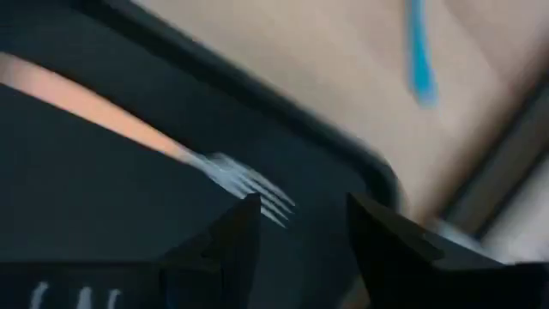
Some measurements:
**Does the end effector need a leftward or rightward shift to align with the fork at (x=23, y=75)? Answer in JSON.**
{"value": "left"}

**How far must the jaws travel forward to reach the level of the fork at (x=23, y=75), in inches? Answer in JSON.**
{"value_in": 3.1}

